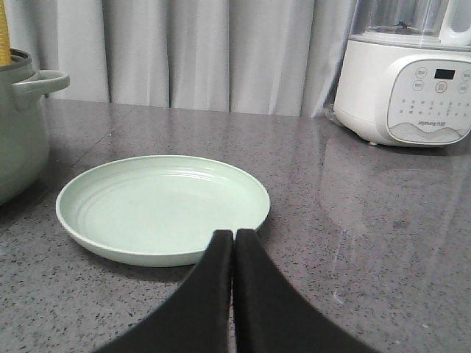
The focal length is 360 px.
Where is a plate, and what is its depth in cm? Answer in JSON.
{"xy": [148, 209], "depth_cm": 36.4}
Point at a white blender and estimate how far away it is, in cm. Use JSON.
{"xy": [405, 90], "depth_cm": 56.1}
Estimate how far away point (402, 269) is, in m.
0.322
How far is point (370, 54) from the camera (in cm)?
59.0
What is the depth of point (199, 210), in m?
0.370
